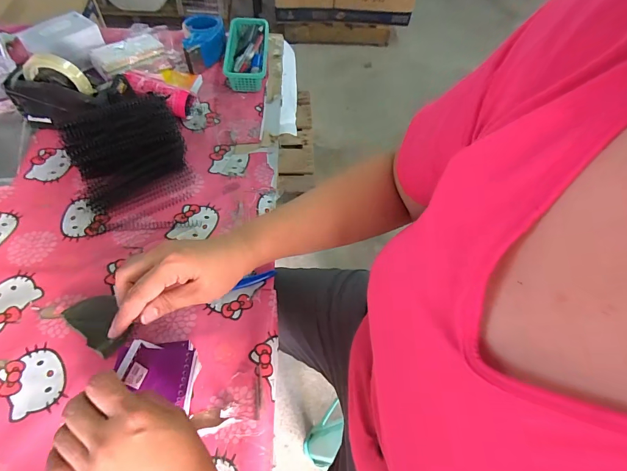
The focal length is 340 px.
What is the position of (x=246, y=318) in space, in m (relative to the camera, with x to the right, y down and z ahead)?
(-0.096, 0.118, 0.489)

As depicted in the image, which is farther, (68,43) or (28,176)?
(68,43)

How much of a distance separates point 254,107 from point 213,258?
497mm

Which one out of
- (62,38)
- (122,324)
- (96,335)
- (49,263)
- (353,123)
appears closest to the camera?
(122,324)

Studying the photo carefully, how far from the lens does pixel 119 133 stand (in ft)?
1.835

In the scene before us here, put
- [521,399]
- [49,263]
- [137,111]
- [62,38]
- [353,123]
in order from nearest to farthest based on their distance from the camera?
[521,399] < [49,263] < [137,111] < [62,38] < [353,123]

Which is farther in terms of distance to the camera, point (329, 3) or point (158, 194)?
point (329, 3)

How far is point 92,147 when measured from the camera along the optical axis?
0.547 m

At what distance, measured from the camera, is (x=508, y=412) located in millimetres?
179

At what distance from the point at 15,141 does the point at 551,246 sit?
0.884 metres

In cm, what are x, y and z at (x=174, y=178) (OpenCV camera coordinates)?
(-24.7, -10.1, 60.2)

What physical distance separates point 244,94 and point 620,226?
0.721 meters

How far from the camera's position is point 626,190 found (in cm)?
16.3

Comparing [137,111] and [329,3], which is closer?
[137,111]

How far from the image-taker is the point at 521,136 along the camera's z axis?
203mm

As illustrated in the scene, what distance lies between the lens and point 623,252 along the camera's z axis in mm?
162

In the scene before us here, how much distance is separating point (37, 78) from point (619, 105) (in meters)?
0.777

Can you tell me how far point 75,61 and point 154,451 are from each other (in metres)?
0.810

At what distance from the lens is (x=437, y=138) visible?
0.321m

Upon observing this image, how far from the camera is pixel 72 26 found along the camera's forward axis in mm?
700

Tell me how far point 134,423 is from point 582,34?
0.360 meters

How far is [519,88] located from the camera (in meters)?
0.215

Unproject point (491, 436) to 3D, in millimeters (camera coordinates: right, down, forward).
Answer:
(94, 106, 184)
